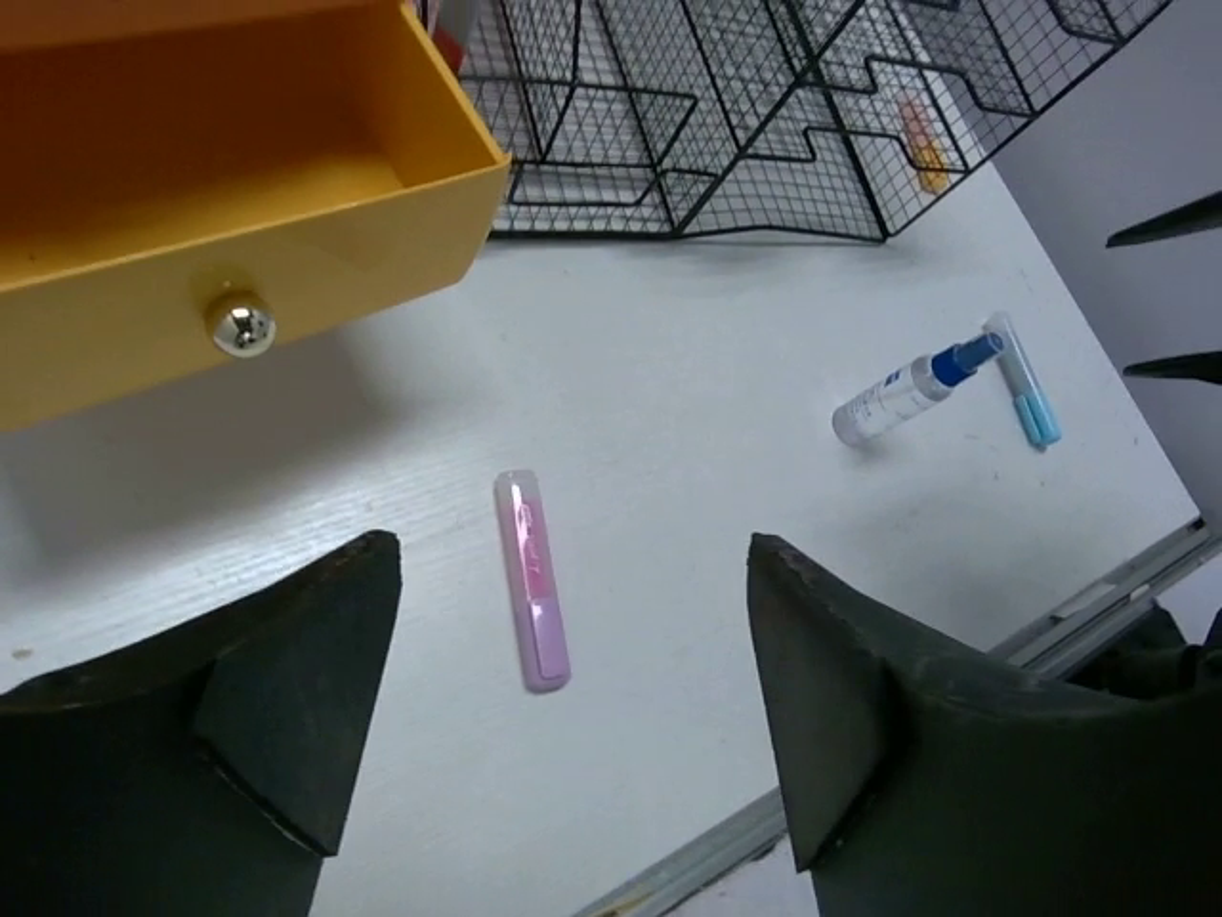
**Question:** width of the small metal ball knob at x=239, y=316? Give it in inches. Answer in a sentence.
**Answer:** Edge to edge, the small metal ball knob at x=239, y=316 spans 0.8 inches.

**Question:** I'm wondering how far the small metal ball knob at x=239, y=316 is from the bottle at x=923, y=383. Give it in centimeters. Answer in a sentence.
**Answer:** From the bottle at x=923, y=383 to the small metal ball knob at x=239, y=316 it is 39.1 centimeters.

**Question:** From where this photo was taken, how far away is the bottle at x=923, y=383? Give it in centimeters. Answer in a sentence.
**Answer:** In this image, the depth of the bottle at x=923, y=383 is roughly 46.8 centimeters.

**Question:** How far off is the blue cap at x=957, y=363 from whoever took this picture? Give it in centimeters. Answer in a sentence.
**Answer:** From the lens, the blue cap at x=957, y=363 is about 45.1 centimeters away.

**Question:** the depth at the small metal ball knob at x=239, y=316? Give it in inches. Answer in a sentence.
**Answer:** Relative to the camera, the small metal ball knob at x=239, y=316 sits at a depth of 10.0 inches.

